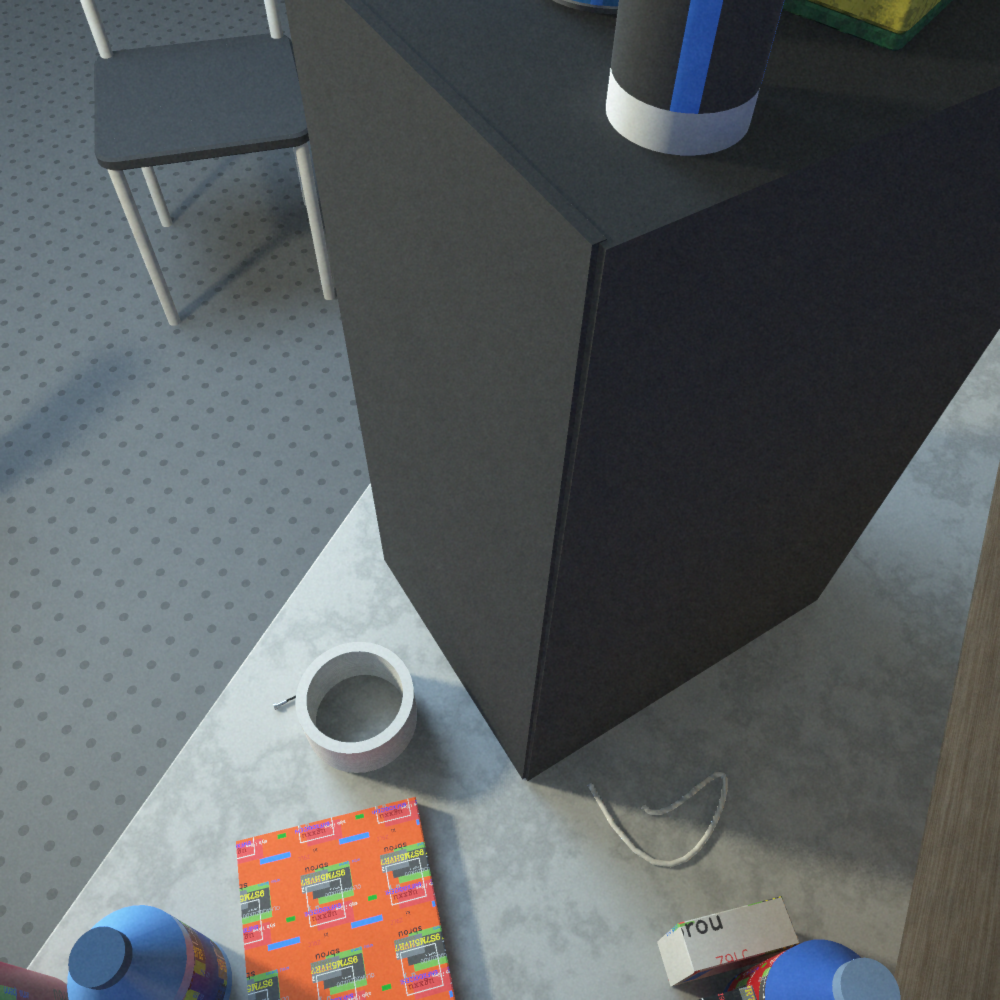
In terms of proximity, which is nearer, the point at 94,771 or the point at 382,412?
the point at 382,412

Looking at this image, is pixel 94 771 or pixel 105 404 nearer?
pixel 94 771

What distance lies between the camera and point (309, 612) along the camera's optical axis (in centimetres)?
78.7

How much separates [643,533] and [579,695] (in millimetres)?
196

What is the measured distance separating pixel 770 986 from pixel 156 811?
46.3cm

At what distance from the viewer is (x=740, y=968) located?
633mm

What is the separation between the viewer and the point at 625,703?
2.275 feet

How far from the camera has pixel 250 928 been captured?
24.62 inches

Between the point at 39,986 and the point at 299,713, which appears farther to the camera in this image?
the point at 299,713

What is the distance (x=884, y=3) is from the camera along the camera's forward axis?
1.057 feet

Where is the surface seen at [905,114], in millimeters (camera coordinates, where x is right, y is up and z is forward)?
(142, 135, 308)

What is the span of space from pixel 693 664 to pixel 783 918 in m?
0.20

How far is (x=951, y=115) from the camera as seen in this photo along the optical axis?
316mm

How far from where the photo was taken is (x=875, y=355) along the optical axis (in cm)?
44.5

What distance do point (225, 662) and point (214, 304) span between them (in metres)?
0.98

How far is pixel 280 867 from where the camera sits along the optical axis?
64.9cm

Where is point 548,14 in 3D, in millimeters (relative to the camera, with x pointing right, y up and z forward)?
(19, 190, 343)
